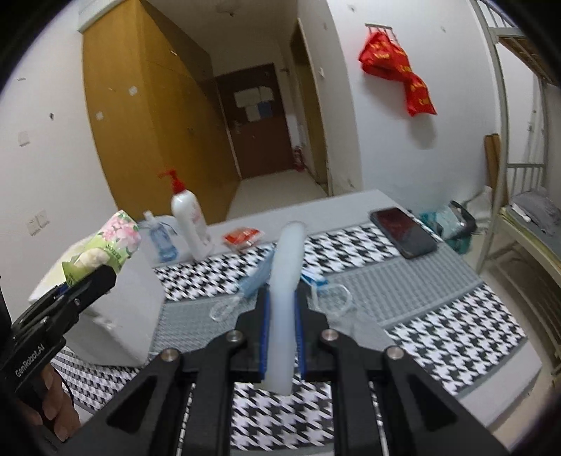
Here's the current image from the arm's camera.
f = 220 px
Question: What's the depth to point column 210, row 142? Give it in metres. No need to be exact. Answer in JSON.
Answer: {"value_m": 2.38}

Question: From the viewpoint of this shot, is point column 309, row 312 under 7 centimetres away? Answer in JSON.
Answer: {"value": false}

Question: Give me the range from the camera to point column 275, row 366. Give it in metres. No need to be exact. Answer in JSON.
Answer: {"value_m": 0.10}

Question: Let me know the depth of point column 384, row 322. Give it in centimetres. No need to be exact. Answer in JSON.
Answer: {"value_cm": 23}

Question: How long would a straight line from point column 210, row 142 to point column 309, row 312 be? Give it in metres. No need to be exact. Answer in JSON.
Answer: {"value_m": 2.75}

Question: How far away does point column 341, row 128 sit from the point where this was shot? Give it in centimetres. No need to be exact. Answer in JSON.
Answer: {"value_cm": 139}

